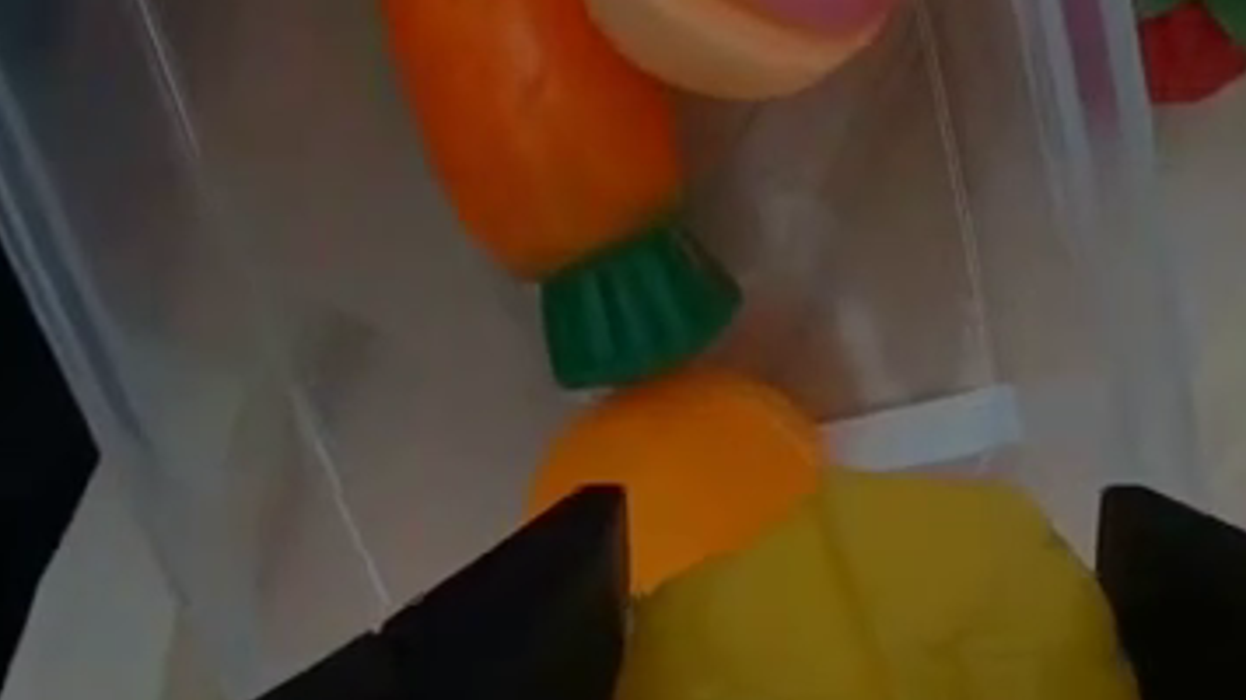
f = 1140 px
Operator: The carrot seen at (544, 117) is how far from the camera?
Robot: 156 mm.
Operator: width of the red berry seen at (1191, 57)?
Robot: 13 mm.
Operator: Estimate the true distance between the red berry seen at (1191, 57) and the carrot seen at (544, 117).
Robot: 96 mm.
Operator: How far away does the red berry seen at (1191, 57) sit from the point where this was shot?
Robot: 169 mm.
